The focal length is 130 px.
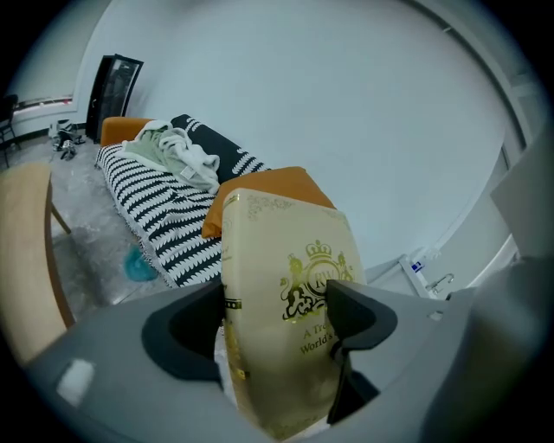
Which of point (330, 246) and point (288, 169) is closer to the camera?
point (330, 246)

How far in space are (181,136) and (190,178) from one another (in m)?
0.347

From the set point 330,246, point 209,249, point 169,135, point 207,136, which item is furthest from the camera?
point 207,136

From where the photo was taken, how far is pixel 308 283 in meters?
0.107

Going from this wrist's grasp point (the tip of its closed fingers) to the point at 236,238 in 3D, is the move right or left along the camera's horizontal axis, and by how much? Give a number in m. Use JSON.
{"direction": "left", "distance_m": 0.039}

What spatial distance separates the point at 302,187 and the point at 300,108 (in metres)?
0.502

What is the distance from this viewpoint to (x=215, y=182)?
719mm

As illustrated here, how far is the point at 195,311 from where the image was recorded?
2.39 inches

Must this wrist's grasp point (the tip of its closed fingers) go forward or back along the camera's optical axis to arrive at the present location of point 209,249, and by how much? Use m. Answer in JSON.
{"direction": "forward", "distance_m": 0.339}

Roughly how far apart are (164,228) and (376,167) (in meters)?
1.013

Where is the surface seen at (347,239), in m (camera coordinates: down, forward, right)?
(0.026, 0.147, 0.087)

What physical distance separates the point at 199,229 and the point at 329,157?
739 millimetres

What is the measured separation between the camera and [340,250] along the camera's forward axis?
0.446 ft

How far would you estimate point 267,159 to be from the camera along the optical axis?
30.51 inches

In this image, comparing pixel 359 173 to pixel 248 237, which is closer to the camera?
pixel 248 237

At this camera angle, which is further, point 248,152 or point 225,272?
point 248,152

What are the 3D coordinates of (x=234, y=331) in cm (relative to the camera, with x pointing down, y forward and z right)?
(8.4, 7.5, -3.1)

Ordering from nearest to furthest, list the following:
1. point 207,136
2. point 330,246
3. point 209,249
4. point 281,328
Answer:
point 281,328 < point 330,246 < point 209,249 < point 207,136

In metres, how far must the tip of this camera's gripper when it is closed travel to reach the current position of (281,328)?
0.043

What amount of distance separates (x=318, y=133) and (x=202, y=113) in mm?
901

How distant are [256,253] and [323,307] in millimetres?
81

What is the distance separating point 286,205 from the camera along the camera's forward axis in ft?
0.416

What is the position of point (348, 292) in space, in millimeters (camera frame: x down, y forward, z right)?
(52, 77, 50)

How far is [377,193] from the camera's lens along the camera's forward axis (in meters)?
0.637

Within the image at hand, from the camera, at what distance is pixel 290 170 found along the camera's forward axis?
2.089ft

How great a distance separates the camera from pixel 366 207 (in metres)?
0.684

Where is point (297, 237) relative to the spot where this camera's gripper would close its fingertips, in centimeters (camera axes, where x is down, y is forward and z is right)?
(-3.5, 0.9, 1.2)
